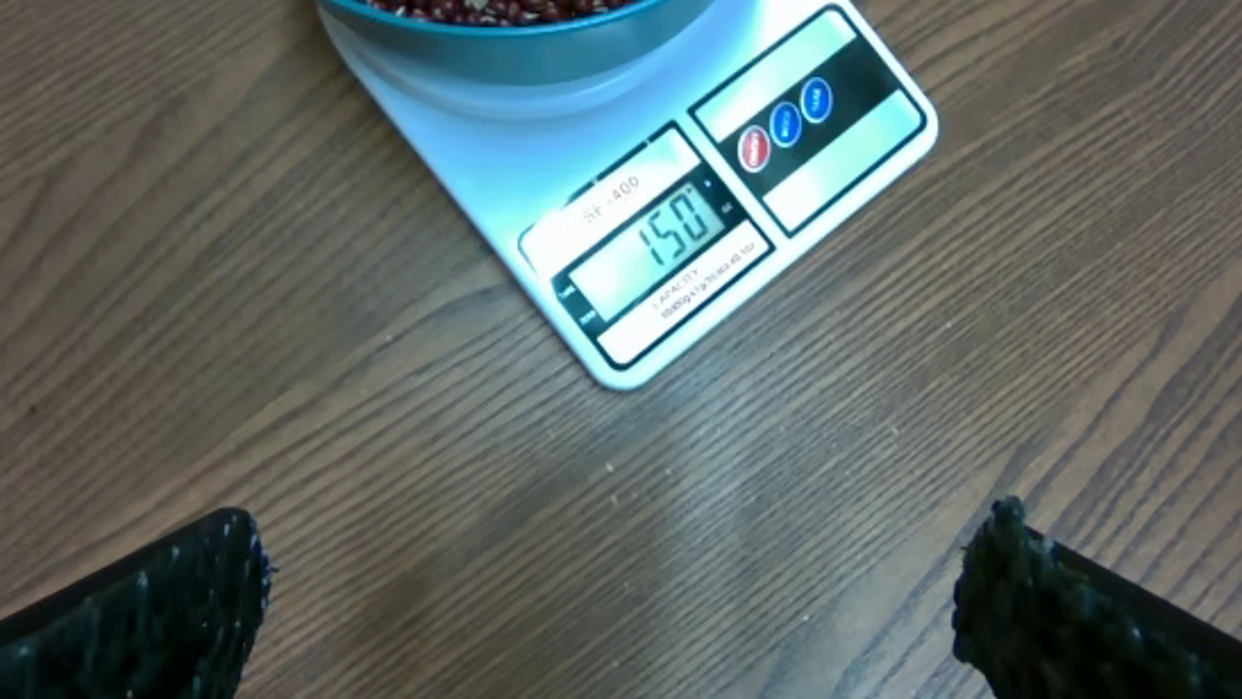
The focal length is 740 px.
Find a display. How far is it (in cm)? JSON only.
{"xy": [652, 246], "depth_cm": 24.4}
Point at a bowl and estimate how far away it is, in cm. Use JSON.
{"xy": [546, 64], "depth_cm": 20.1}
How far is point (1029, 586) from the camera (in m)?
0.085
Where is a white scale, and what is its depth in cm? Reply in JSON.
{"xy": [652, 180], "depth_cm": 24.7}
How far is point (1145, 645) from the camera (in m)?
0.066
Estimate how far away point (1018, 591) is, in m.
0.087
